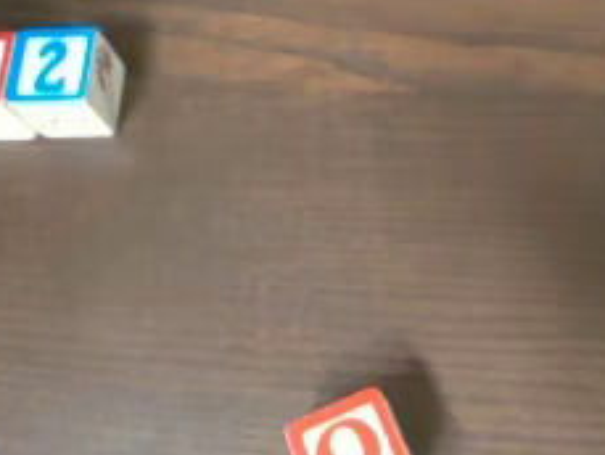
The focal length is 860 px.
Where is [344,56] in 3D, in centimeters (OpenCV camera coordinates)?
(1.7, -6.5, 32.0)

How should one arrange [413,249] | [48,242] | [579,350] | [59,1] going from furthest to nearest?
[59,1] > [48,242] > [413,249] > [579,350]

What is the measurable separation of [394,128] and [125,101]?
103mm

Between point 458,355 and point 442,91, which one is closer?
point 458,355

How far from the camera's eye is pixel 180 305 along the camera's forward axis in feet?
0.988

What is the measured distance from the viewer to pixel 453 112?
1.003 feet

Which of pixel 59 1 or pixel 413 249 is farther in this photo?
pixel 59 1

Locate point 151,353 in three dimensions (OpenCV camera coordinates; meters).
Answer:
(-0.050, 0.042, 0.298)

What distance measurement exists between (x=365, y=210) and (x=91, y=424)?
115 millimetres

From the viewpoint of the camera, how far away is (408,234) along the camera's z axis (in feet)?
0.966

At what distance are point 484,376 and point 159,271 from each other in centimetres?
11.7

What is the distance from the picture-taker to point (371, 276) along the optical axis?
0.960 feet

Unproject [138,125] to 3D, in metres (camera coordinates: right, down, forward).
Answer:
(-0.060, -0.039, 0.326)

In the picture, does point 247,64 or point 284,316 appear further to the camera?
point 247,64

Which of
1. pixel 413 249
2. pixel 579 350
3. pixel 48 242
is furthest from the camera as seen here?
pixel 48 242

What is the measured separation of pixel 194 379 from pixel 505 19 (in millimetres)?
171

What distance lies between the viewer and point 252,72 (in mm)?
325

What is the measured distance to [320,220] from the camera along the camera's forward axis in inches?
11.88

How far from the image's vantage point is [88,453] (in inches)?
11.46

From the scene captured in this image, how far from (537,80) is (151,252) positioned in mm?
151

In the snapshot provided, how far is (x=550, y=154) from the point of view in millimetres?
294

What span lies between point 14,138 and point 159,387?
0.369 ft

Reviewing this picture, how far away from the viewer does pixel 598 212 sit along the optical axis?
28.5cm
